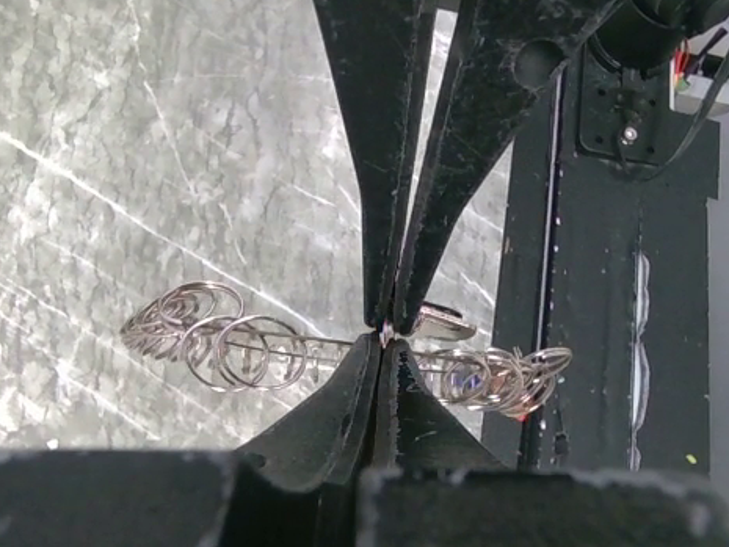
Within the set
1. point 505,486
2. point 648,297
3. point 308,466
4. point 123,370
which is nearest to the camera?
point 505,486

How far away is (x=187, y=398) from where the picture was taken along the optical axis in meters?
0.38

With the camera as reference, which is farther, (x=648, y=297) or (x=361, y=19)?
(x=648, y=297)

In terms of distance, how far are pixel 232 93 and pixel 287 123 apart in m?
0.04

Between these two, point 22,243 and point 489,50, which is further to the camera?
point 22,243

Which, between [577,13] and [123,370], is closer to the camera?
[577,13]

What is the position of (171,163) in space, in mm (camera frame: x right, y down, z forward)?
(-129, -74, 424)

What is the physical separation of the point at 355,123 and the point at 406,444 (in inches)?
2.19

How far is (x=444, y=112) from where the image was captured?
105mm

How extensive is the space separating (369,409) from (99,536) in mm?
68

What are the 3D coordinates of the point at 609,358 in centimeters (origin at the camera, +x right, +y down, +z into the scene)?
(16.5, 5.7, 40.2)

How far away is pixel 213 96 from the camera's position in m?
0.44

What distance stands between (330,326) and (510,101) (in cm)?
31.1

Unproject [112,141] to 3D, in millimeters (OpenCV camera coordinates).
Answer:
(-169, -89, 426)

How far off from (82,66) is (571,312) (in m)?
0.38

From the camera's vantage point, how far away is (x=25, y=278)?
1.307 feet

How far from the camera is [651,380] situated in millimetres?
398

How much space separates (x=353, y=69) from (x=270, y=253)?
318 mm

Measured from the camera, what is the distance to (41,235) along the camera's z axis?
0.41 metres

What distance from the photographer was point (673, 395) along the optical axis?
396mm

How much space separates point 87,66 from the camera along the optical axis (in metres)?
0.44

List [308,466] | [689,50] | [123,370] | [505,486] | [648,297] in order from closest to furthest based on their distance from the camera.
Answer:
[505,486]
[308,466]
[123,370]
[648,297]
[689,50]

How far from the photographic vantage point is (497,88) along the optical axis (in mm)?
97
